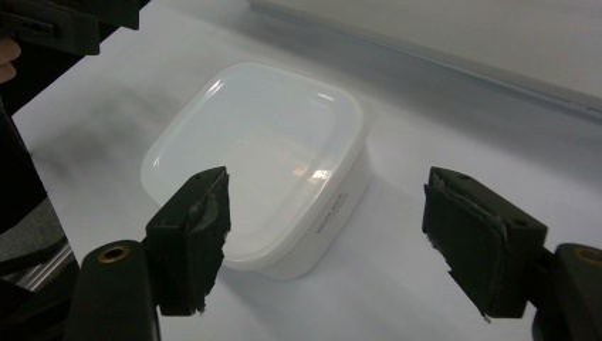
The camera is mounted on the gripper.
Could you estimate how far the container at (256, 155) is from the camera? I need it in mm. 174 mm.
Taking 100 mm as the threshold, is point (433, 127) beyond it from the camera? Yes.
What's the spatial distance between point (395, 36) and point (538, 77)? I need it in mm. 108 mm.
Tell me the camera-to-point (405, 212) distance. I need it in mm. 198 mm.
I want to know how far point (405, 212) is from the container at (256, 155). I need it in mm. 101 mm.
